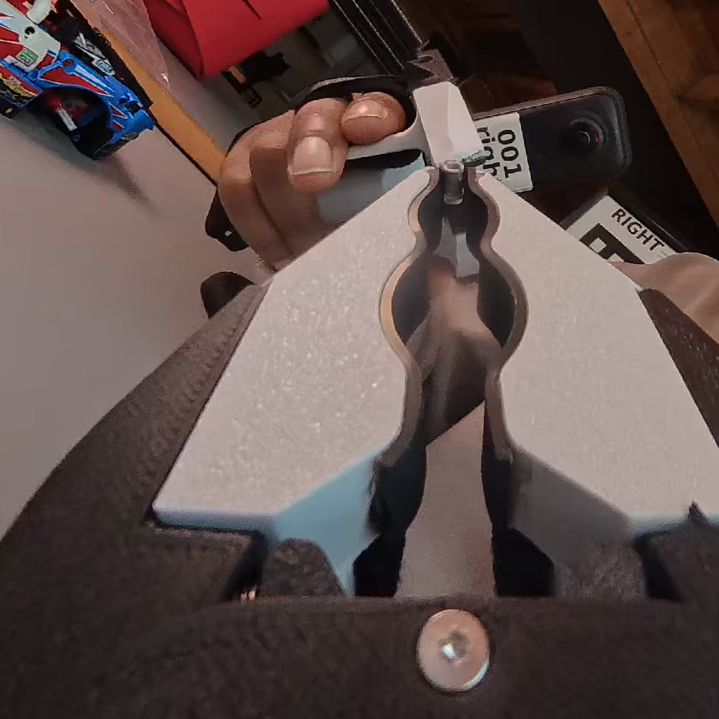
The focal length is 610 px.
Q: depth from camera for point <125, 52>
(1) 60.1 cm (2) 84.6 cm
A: (1) 60.1 cm
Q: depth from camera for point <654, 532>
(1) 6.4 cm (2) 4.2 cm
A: (1) 6.4 cm
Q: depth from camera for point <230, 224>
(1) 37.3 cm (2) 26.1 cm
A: (2) 26.1 cm
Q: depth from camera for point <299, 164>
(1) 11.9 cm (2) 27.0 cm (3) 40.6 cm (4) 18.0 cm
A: (4) 18.0 cm
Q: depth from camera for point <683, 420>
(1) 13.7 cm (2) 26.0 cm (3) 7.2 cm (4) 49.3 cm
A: (3) 7.2 cm
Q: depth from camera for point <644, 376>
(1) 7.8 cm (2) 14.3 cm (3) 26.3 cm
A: (1) 7.8 cm
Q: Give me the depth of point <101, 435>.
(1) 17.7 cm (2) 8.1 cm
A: (2) 8.1 cm
